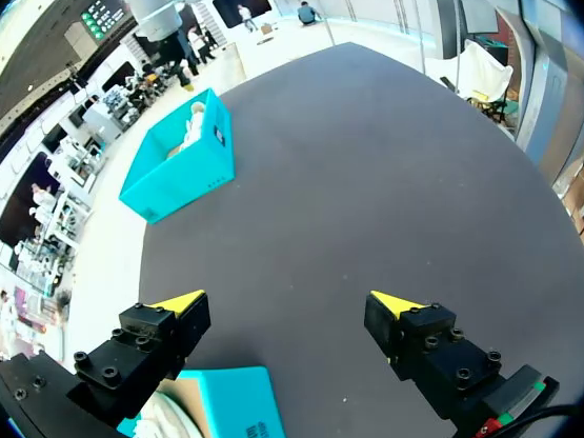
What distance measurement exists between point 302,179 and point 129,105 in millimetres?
7838

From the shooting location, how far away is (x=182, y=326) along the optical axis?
80 millimetres

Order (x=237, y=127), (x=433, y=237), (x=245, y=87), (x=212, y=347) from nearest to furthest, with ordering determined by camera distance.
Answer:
(x=433, y=237)
(x=212, y=347)
(x=237, y=127)
(x=245, y=87)

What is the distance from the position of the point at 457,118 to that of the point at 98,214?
4655mm

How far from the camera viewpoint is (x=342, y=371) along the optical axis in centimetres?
24.4

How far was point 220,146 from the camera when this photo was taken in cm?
50.0

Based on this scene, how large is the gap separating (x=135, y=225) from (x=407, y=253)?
267.2 cm

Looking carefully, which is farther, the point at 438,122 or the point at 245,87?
the point at 245,87

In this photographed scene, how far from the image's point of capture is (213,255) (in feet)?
1.388

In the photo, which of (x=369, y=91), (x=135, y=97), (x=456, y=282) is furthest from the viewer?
(x=135, y=97)

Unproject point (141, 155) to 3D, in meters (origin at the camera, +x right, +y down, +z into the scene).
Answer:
(-0.495, -0.205, 0.590)

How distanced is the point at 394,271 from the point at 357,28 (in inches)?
194.42

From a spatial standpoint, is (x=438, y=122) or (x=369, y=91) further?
(x=369, y=91)

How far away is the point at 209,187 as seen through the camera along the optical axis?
0.519 m

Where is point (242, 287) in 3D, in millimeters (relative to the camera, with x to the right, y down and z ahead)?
(-84, 119, 363)

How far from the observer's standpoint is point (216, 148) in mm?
469

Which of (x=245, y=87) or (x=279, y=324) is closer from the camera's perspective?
(x=279, y=324)

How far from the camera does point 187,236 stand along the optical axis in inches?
18.77

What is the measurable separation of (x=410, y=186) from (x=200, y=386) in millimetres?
413

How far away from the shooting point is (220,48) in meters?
5.449

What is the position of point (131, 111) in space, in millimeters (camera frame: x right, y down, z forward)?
(-5179, -3415, 5142)

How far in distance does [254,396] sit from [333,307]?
6.57 inches

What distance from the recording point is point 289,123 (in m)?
0.560
